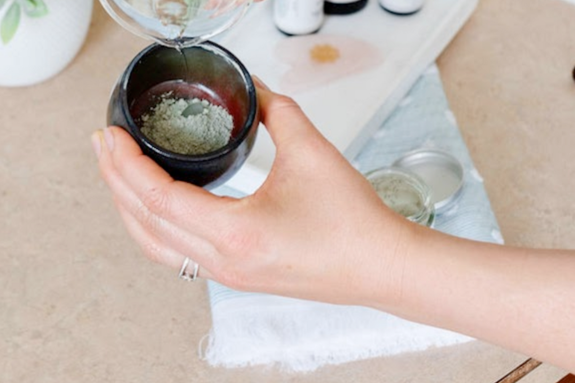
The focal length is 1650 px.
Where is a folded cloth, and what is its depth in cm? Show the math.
Location: (355, 325)
Opposite edges: (235, 366), (461, 138)
Apparent span = sqrt((461 - 235)**2 + (366 - 138)**2) = 321 px
True span ~ 19.1 cm
Depth = focal length * true span / apparent span = 1650 * 19.1 / 321 = 98.2 cm
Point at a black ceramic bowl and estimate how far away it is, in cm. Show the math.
Location: (216, 89)
Opposite edges: (132, 61), (249, 152)
Apparent span = sqrt((249 - 132)**2 + (152 - 61)**2) = 148 px
True span ~ 8.4 cm
Depth = focal length * true span / apparent span = 1650 * 8.4 / 148 = 93.6 cm
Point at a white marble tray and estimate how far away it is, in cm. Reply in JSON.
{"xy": [356, 66], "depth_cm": 113.0}
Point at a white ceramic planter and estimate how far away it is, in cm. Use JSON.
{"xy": [30, 36], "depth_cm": 108.3}
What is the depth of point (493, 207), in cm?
104.7
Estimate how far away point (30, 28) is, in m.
1.079
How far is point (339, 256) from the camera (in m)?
0.875
